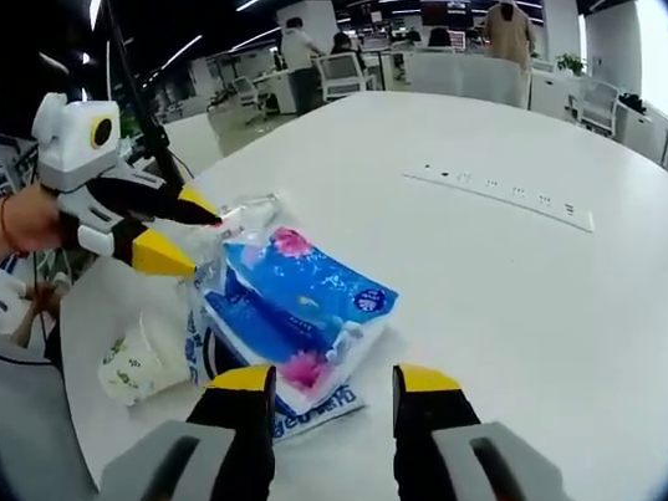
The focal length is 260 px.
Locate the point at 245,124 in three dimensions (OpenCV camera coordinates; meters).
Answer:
(-1.542, -2.211, 4.048)

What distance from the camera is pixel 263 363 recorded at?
0.530ft

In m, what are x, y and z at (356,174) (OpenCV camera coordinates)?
(0.034, -0.116, 0.388)

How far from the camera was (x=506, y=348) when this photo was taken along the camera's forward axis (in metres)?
0.161

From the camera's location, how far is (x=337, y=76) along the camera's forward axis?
239.7 centimetres

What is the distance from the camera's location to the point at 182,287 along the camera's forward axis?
0.275 m

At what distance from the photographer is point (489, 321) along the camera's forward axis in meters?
0.182

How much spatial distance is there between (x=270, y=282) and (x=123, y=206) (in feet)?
0.533

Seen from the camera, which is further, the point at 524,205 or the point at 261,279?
the point at 524,205

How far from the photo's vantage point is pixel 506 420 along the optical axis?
0.122 meters

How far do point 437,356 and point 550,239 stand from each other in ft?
0.651

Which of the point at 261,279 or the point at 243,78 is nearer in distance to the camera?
the point at 261,279

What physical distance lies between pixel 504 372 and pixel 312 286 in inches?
6.27

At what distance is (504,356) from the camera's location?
15.7 centimetres

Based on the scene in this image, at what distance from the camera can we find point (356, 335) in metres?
0.135

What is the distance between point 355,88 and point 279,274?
285.9 centimetres

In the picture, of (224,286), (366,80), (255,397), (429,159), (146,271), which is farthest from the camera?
(366,80)

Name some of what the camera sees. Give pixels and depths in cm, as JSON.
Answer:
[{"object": "paper cup", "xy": [128, 357], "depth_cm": 14.8}, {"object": "power strip", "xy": [514, 195], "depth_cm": 28.8}, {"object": "tissue pack", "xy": [296, 300], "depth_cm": 16.8}, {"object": "bottle", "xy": [246, 216], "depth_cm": 27.7}]
